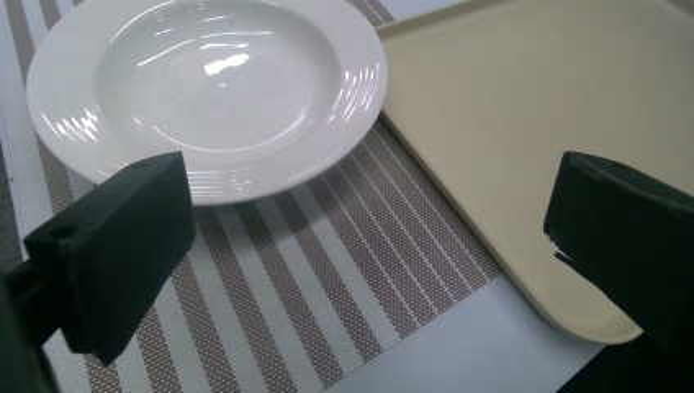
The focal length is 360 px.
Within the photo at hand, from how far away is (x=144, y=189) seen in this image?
0.069 metres

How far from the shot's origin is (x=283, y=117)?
242 mm

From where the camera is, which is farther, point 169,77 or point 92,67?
point 169,77

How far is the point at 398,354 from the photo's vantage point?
18.0cm

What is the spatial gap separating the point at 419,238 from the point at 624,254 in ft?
0.473

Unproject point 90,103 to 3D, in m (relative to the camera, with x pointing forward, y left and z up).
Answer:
(0.206, 0.150, 0.054)

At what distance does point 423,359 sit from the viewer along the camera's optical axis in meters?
0.180

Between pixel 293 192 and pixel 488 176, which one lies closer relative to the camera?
pixel 293 192

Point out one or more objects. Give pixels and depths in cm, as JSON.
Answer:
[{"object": "plate", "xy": [203, 90], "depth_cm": 24.7}, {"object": "mat", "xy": [328, 277], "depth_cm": 19.5}]

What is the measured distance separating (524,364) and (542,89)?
0.706 ft

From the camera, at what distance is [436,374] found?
0.177 metres

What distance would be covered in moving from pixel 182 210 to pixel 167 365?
0.402ft

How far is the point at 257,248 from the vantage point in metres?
0.200

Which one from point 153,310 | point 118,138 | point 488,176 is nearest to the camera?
point 153,310

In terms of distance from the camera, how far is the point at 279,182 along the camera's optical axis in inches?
7.31

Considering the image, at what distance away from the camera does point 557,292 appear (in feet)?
0.672

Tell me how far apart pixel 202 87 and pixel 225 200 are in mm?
113

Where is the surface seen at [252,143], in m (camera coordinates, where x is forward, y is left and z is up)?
(0.229, 0.061, 0.035)
